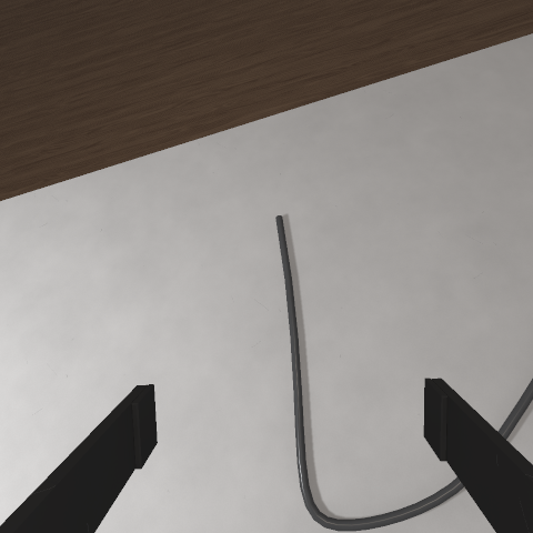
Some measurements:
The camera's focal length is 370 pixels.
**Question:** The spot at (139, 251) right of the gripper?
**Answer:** No.

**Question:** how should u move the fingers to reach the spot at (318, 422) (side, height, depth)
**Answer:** Right 0.022 m; down 0.075 m; forward 0.131 m.

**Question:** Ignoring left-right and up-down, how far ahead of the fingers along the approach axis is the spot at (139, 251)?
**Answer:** 0.232 m.

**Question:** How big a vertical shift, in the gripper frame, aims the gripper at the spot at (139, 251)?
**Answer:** Up 0.049 m.

